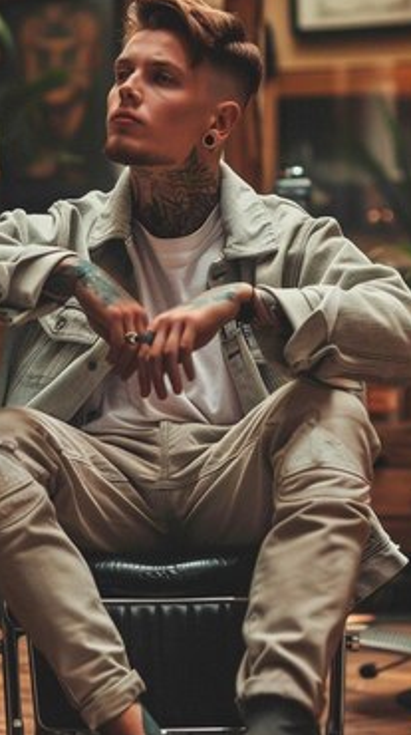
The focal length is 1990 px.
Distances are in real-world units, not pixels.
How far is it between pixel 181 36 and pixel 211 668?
85 centimetres

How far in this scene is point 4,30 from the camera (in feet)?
21.1

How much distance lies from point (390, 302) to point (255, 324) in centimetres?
17

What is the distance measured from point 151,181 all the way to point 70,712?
0.73 metres

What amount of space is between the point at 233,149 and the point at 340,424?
3567mm

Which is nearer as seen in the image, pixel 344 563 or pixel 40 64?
pixel 344 563

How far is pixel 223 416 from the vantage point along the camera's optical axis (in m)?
2.70

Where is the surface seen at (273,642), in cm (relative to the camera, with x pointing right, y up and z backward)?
(8, -31, -227)

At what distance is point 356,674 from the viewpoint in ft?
15.7

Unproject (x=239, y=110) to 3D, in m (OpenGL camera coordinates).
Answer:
(0.05, 0.36, -2.76)

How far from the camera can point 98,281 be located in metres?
2.50

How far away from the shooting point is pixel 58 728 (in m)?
2.48

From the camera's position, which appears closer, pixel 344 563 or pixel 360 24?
pixel 344 563

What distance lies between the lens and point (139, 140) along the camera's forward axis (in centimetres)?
264

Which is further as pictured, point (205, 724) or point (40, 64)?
point (40, 64)

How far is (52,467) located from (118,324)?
21 cm

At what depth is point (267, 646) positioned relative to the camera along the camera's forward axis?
2.27 meters

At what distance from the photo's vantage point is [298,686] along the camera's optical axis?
7.38 feet

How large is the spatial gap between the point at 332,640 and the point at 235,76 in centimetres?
83

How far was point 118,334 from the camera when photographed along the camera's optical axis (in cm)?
244

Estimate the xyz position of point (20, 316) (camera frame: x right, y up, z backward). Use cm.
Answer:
(-23, 6, -252)
